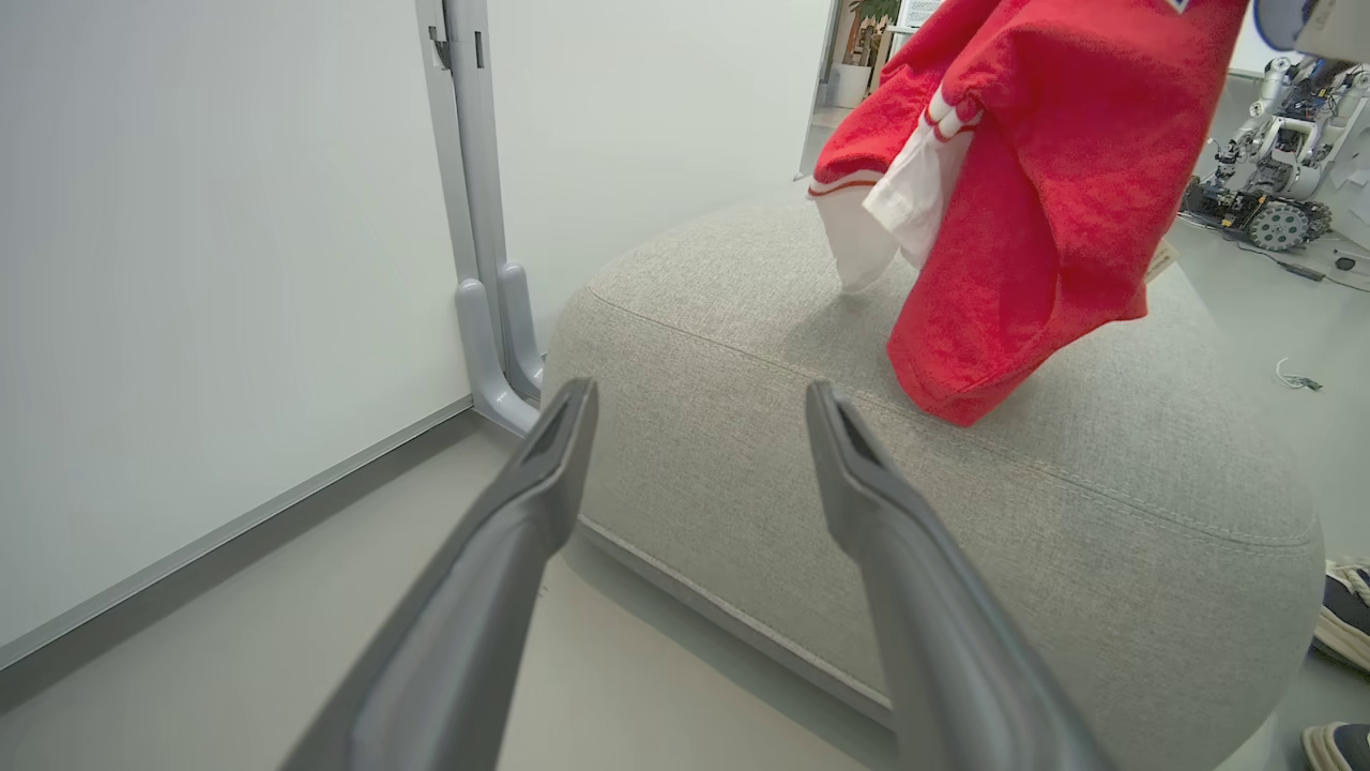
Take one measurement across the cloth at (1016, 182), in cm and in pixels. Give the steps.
True size ~ 15.0 cm
Endpoints: (843, 123), (1162, 233)
Size in the image = sqrt((1162 - 843)**2 + (233 - 123)**2) = 337 px
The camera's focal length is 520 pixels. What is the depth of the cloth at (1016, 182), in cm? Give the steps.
Distance from the camera = focal length * true size / size in the image = 520 * 15.0 / 337 = 23.1 cm
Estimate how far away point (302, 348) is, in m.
0.496
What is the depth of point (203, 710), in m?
0.415
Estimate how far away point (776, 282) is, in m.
0.411
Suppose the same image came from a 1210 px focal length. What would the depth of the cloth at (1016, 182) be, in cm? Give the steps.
Distance from the camera = focal length * true size / size in the image = 1210 * 15.0 / 337 = 53.9 cm
